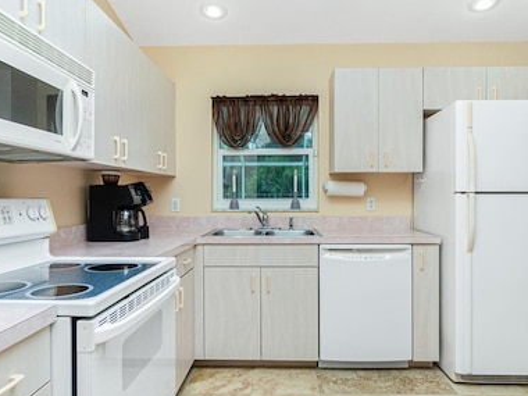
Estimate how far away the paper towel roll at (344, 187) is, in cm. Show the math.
Endpoints: (322, 187), (367, 190)
Physical size ≈ 36.1 cm
Size in the image = √((367 - 322)² + (190 - 187)²) = 45 px
Focal length ≈ 400 px
Depth = focal length · physical size / size in the image = 400 · 36.1 / 45 = 320.9 cm
